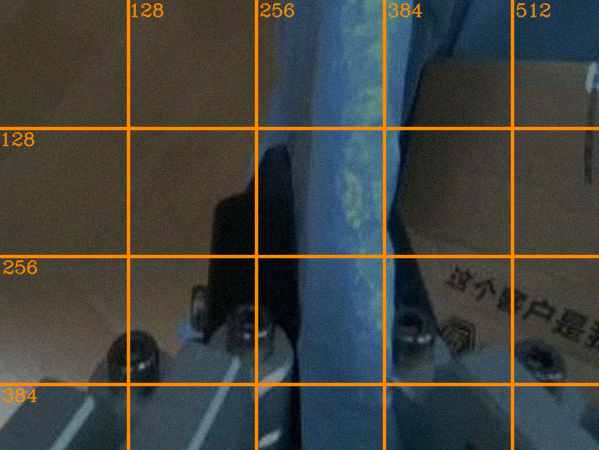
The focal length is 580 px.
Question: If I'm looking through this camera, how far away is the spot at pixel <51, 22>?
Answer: ~84.3 centimeters

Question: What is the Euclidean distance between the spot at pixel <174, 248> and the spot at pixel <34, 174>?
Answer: ~21.0 centimeters

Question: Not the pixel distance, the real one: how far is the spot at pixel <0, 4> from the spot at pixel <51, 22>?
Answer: ~7.7 centimeters

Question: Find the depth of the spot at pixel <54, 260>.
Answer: ~75.7 centimeters

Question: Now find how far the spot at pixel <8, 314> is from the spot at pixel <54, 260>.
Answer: ~7.7 centimeters

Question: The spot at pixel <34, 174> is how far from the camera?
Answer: ~78.0 centimeters

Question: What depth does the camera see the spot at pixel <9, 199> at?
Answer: ~76.3 centimeters

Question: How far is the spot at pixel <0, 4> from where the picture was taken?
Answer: ~83.0 centimeters

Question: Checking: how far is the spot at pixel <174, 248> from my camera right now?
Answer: ~80.1 centimeters

